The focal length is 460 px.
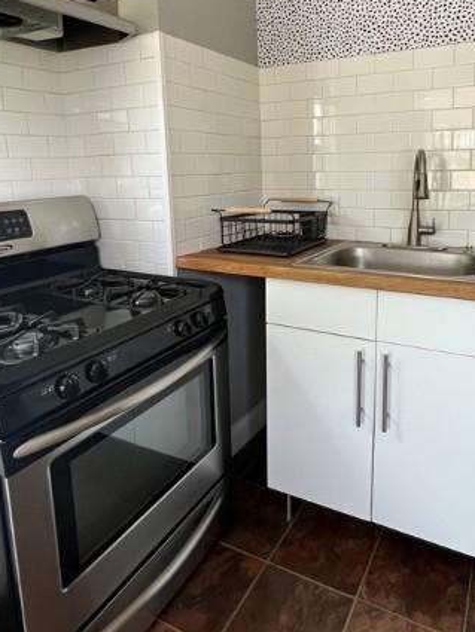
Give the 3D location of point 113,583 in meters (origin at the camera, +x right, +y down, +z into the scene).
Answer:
(-0.28, 0.61, 1.25)

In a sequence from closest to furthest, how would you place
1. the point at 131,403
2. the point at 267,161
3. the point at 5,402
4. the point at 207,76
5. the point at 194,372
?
the point at 5,402 → the point at 131,403 → the point at 194,372 → the point at 207,76 → the point at 267,161

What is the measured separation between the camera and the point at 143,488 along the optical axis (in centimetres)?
131

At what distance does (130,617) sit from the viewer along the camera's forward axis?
131 centimetres

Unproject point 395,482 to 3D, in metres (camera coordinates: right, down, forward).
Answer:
(0.50, 0.50, 1.47)

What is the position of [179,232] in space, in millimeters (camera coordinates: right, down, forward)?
(-195, -305, 1616)

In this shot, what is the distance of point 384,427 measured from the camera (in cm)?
143

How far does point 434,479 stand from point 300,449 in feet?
1.44

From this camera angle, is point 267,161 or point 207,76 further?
point 267,161

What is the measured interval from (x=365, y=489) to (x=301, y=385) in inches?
15.0

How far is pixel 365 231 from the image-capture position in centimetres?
186

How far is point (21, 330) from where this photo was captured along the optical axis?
1.17m

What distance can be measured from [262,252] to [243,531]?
98cm

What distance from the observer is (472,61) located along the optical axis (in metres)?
1.45

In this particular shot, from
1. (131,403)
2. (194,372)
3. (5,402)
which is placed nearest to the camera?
(5,402)

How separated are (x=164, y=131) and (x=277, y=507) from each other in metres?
1.44

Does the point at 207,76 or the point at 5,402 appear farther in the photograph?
the point at 207,76

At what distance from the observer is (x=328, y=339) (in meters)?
1.44

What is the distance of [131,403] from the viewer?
3.77 feet

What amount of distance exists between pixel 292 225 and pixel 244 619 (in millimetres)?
1326

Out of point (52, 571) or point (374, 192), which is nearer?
point (52, 571)

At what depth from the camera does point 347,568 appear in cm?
157

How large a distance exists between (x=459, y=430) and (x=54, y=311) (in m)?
1.18
